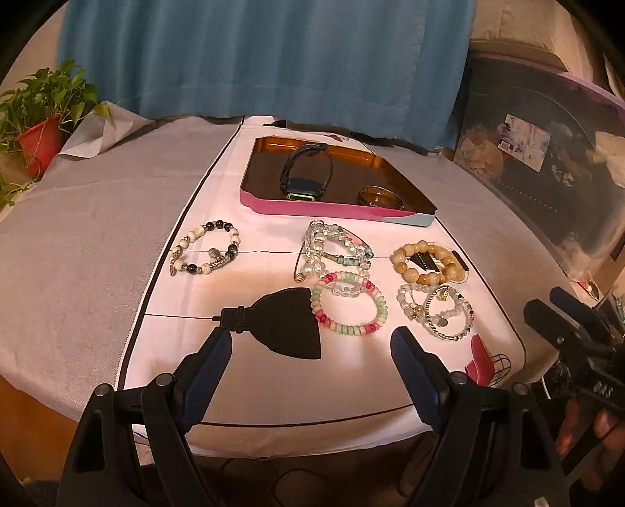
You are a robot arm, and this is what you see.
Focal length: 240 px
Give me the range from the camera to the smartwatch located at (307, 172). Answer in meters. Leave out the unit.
0.347

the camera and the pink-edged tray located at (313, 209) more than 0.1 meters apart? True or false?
true

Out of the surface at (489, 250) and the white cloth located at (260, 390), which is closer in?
white cloth located at (260, 390)

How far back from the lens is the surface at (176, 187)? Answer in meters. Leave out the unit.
0.263

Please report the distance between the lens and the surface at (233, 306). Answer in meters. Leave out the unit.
0.154

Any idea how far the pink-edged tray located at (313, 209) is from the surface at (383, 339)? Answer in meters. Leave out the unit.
0.149

